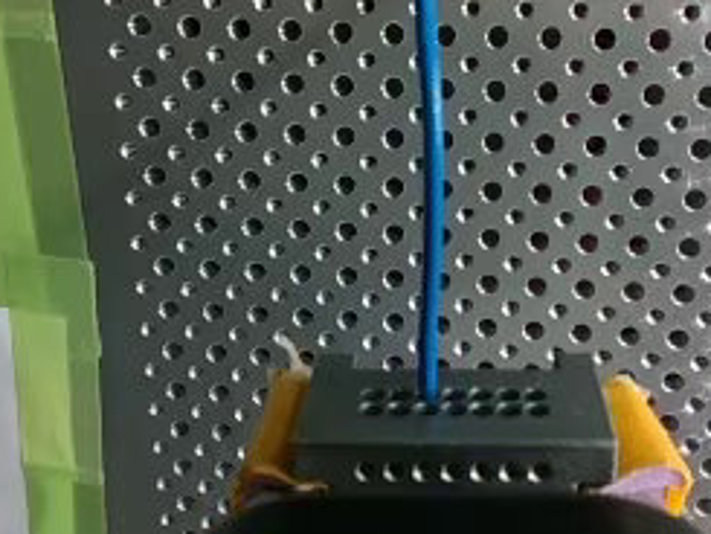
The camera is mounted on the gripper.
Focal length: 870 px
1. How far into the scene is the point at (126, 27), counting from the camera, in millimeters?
The camera is 357 mm from the point at (126, 27).
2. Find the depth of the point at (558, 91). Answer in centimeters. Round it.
33 cm or so.
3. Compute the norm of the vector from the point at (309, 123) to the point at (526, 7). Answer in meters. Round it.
About 0.10 m, straight-line.
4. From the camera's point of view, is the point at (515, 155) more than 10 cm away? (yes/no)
Yes
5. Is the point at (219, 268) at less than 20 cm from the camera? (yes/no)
No
